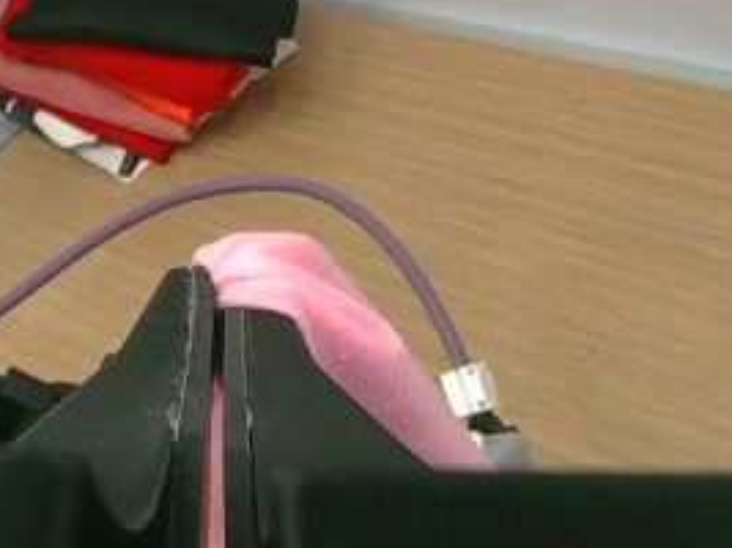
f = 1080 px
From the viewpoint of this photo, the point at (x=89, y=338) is 85 cm away.
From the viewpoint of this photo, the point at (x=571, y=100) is 93 cm away.
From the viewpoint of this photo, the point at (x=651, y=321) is 77 cm away.
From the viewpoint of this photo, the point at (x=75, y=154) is 100 cm away.
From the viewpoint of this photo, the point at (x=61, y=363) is 84 cm away.
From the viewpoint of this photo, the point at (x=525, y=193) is 87 cm away.
